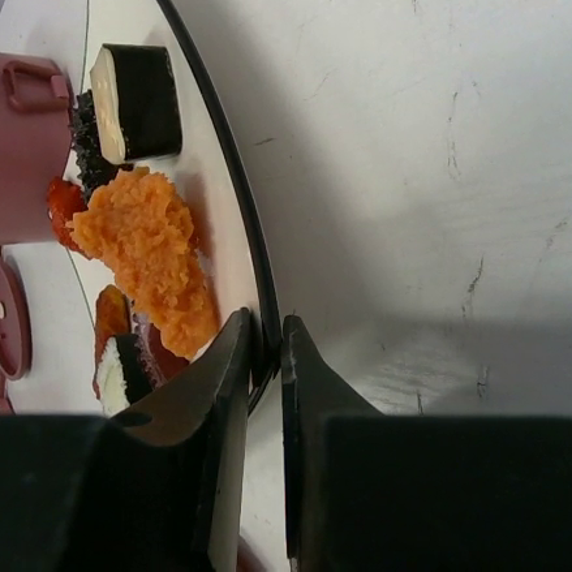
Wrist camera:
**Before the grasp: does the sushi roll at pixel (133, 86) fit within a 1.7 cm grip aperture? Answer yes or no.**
No.

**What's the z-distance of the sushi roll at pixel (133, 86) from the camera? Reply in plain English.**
That's 18.6 cm.

